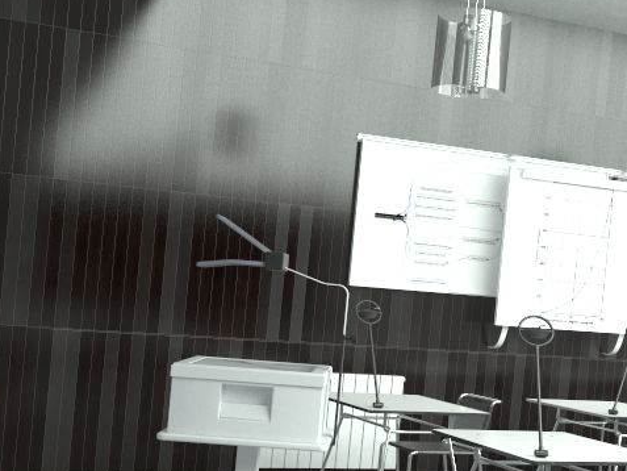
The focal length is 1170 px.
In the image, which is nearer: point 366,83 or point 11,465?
point 11,465

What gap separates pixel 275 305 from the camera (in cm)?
749

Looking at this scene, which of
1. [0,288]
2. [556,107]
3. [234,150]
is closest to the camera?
[0,288]

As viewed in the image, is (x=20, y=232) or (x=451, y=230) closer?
(x=20, y=232)

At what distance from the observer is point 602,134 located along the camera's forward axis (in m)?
8.37

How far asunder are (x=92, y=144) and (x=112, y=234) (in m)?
0.55

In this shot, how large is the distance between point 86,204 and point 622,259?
12.1 ft

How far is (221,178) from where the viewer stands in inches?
291

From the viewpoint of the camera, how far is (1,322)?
693 centimetres

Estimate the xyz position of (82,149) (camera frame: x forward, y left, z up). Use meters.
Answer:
(7.11, 1.36, 0.50)

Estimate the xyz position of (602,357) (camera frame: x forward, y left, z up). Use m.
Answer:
(8.35, -2.11, -0.89)

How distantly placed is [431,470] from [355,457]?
62 cm

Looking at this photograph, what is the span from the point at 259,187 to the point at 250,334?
933 millimetres

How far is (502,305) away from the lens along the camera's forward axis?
25.6 ft

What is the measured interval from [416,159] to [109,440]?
8.78ft

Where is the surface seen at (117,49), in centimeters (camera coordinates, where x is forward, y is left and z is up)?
(721, 116, 110)

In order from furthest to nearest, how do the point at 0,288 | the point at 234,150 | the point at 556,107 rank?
the point at 556,107 → the point at 234,150 → the point at 0,288

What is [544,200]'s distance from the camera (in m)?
7.93

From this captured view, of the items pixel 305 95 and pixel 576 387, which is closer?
pixel 305 95

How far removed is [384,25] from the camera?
25.6ft

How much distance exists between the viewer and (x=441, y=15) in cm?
568

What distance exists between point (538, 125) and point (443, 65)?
9.06 ft

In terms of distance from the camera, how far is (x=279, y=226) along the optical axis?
751 centimetres
